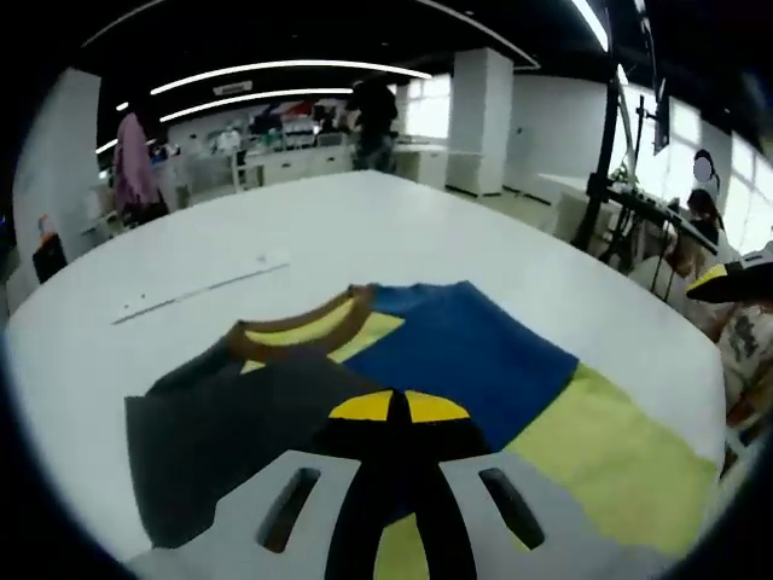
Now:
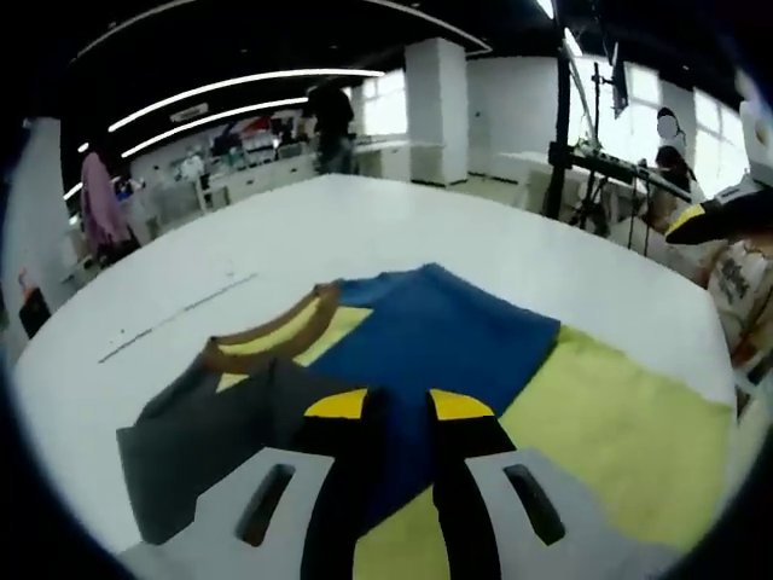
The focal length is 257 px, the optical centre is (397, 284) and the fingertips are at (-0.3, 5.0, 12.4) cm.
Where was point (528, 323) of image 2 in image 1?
[549, 356]
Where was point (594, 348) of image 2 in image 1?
[605, 389]
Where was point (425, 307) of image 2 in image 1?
[455, 325]
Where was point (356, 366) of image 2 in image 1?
[383, 372]
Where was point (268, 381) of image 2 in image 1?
[292, 373]
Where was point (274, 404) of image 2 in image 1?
[298, 399]
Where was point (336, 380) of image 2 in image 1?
[363, 385]
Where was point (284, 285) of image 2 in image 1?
[316, 280]
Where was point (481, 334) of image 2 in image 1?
[505, 360]
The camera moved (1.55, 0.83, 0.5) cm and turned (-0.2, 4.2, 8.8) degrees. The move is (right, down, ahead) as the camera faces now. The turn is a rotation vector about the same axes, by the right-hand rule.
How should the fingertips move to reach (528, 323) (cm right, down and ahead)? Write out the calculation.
Same point in image 1: (549, 356)
Lens distortion: too large to triangulate
Depth by eye ≈ 17.9 cm
Right of the camera ≈ 10.1 cm
Down from the camera ≈ 3.0 cm
From the fingertips = (right, down, depth) − fingertips = (10.1, 3.0, 17.9) − (-0.3, 5.0, 12.4) = (10.4, -2.0, 5.5) cm
Between the fingers? no
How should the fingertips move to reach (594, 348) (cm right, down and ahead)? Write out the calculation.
Same point in image 1: (605, 389)
Lens distortion: too large to triangulate
Depth by eye ≈ 15.9 cm
Right of the camera ≈ 16.1 cm
Down from the camera ≈ 5.2 cm
From the fingertips = (right, down, depth) − fingertips = (16.1, 5.2, 15.9) − (-0.3, 5.0, 12.4) = (16.4, 0.2, 3.5) cm
Between the fingers? no
